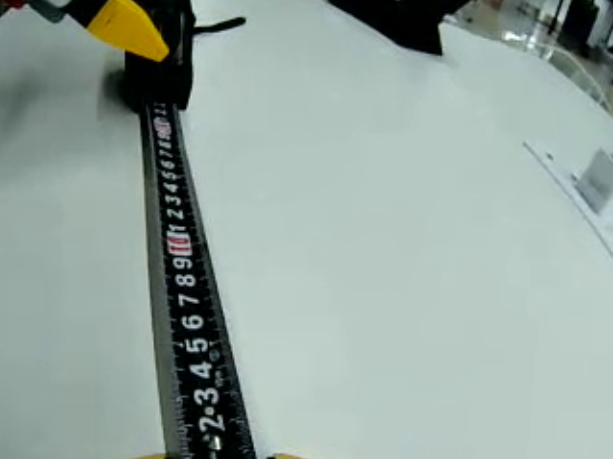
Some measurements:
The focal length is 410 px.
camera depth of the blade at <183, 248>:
167 mm
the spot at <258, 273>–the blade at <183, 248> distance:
37 mm
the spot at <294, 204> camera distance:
223 mm
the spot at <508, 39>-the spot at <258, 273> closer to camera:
the spot at <258, 273>
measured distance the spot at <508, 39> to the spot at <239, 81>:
4734 mm
